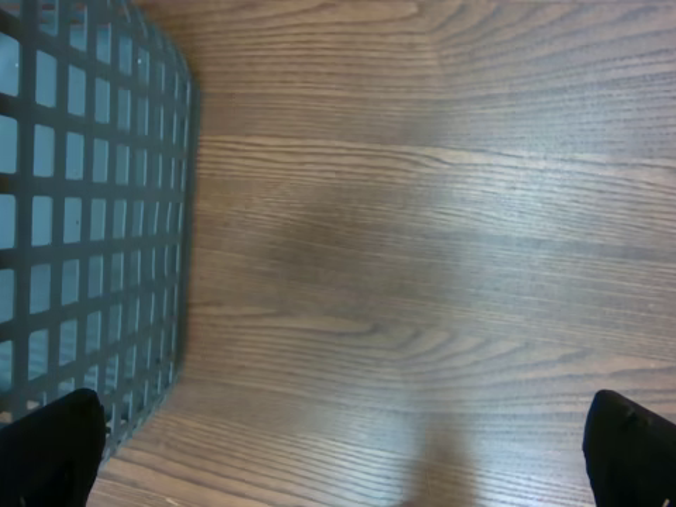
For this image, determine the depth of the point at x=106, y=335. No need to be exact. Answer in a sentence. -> That's 33 cm.
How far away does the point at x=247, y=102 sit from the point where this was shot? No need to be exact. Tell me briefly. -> 44 cm or so.
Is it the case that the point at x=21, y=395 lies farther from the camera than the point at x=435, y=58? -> no
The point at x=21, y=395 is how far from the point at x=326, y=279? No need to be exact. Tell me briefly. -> Estimated: 25 cm.
